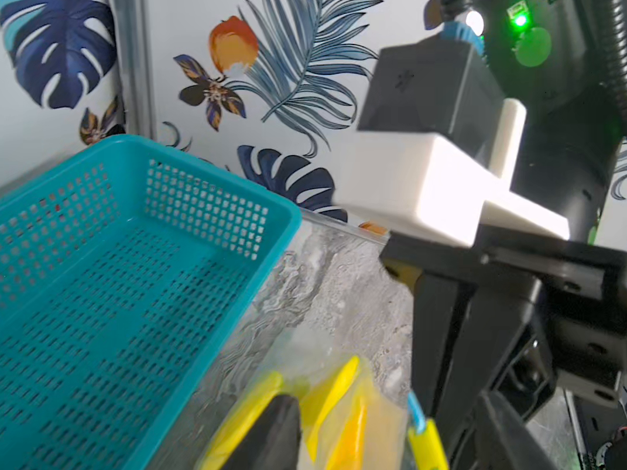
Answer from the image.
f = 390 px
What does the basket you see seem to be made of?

Plastic

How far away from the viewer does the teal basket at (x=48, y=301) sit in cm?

50.1 cm

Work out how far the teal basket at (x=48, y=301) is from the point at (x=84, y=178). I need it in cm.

13.1 cm

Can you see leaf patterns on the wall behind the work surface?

Yes, there are leaf patterns.

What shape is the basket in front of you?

It is a rectangle with rounded corners.

